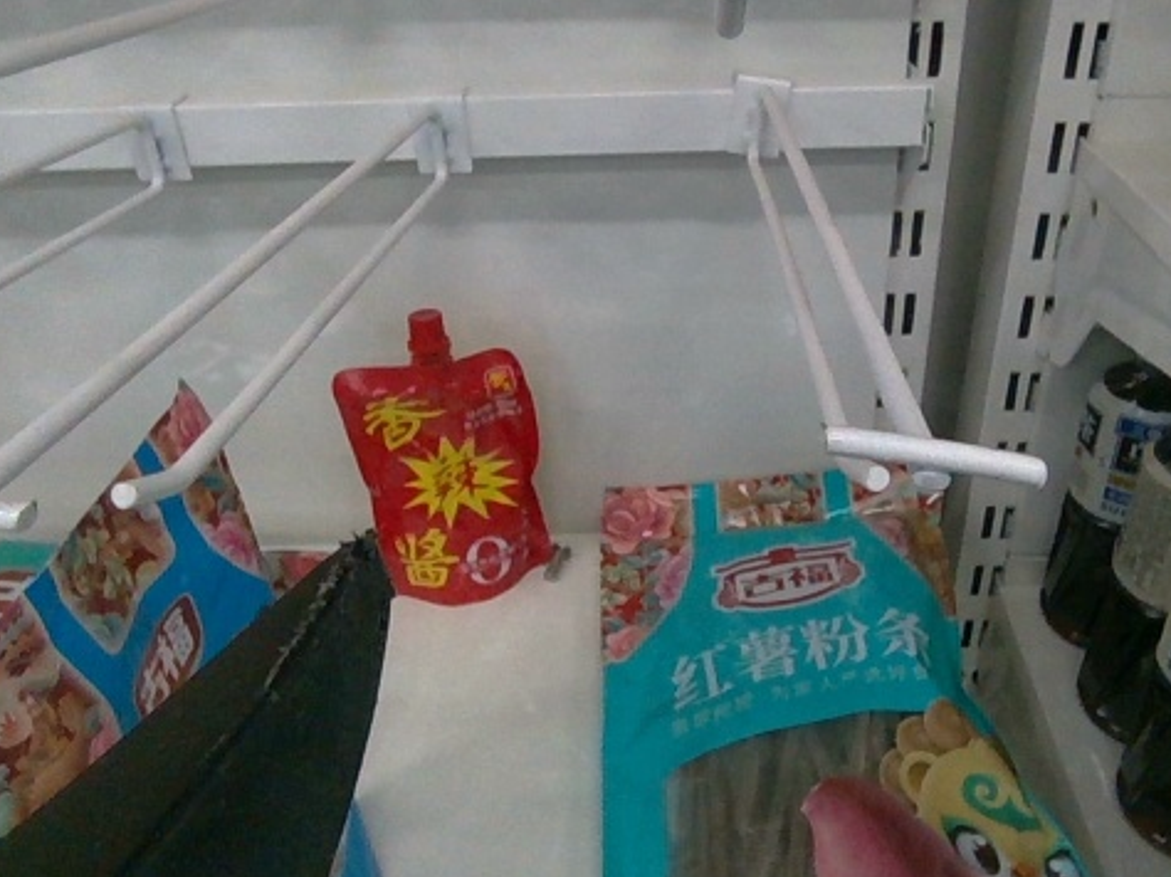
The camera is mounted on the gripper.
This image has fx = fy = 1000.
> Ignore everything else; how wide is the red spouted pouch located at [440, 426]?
0.095 metres
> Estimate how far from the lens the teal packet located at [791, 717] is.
0.435 metres
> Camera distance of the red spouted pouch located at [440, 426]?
0.521 metres
